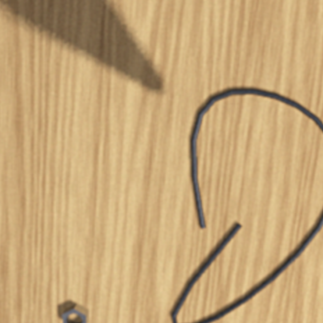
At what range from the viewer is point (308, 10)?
10.68 inches

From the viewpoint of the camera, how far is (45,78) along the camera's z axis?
29.1 centimetres

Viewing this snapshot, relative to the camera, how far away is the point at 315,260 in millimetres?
298

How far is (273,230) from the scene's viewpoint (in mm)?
297

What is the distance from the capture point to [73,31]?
0.285 meters

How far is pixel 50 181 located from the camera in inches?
11.92
